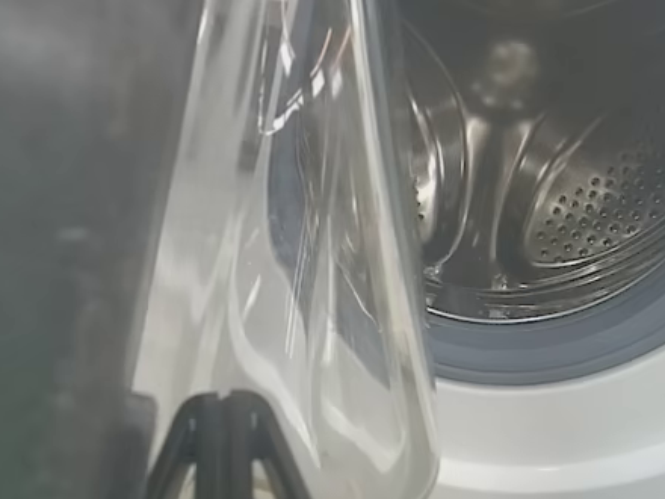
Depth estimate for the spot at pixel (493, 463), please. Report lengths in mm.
524

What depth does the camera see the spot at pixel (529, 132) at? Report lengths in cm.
47.5

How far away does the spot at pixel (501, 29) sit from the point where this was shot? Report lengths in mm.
452

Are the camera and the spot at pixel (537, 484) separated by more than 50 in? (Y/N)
N

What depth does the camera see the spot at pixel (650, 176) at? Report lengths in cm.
45.5

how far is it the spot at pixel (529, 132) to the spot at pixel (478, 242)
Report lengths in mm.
77

